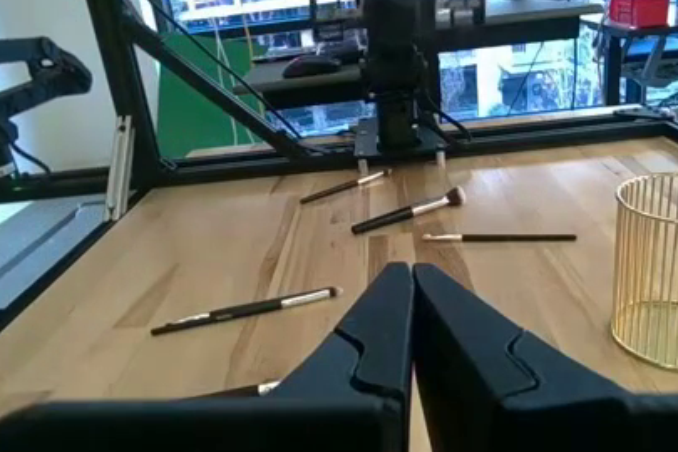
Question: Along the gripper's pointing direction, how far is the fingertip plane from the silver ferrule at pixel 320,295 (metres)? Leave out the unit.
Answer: 0.300

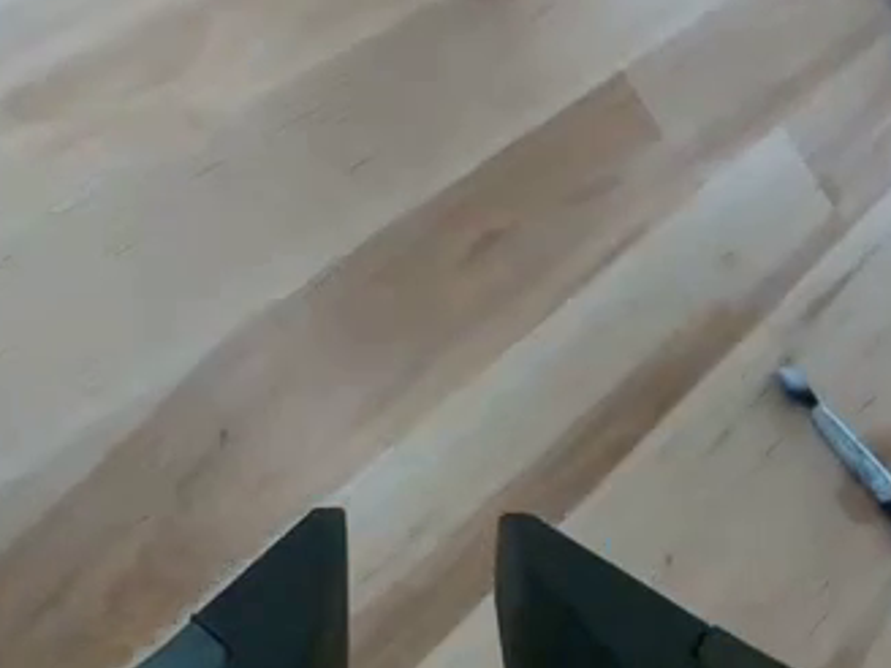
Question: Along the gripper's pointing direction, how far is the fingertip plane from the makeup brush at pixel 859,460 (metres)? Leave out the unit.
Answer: 0.154

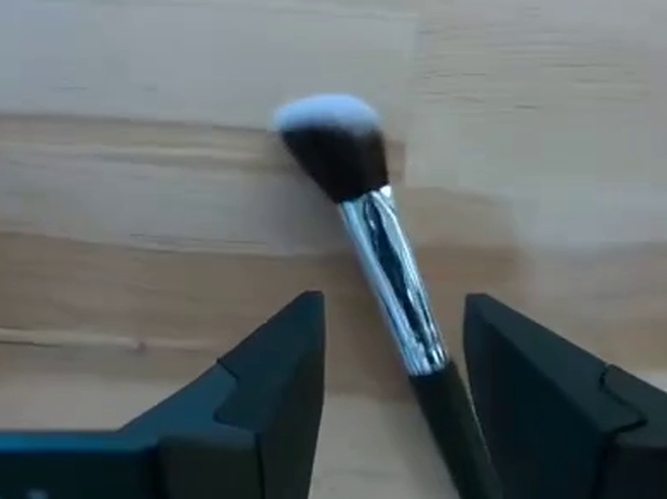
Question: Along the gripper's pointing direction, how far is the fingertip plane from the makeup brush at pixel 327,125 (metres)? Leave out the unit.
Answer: 0.032

